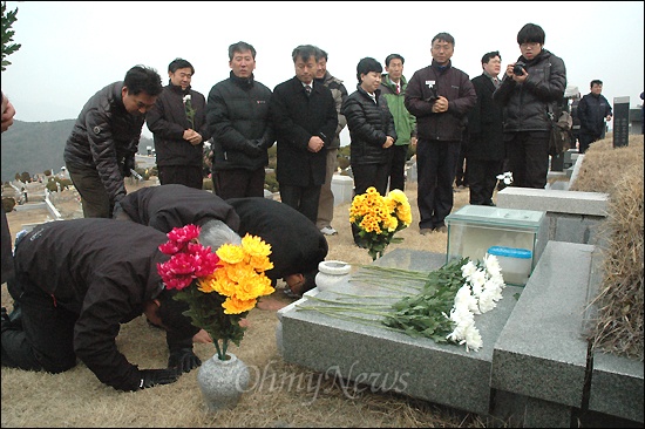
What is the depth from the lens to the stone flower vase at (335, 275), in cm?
291.8
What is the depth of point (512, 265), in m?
3.033
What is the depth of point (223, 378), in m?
1.902
